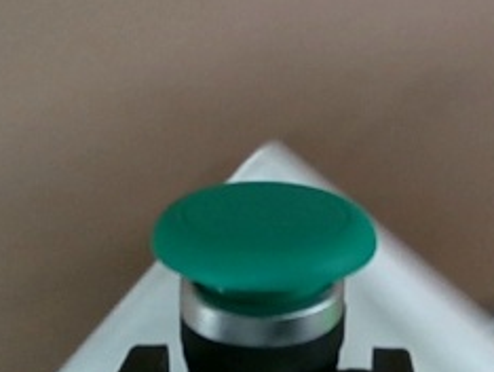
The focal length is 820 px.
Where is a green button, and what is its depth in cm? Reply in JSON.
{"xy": [264, 244], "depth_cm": 14.6}
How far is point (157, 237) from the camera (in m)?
0.149
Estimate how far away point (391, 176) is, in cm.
37.2
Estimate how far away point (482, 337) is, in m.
0.293
